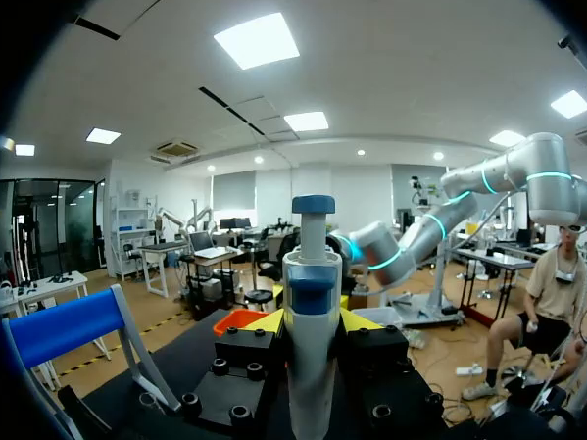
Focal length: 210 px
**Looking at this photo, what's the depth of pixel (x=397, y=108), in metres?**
2.30 m

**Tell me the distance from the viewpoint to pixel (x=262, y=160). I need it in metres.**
4.85 m

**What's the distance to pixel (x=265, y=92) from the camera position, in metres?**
2.16 m

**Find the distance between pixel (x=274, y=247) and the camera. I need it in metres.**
4.14 m

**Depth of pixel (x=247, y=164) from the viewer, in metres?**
5.10 m

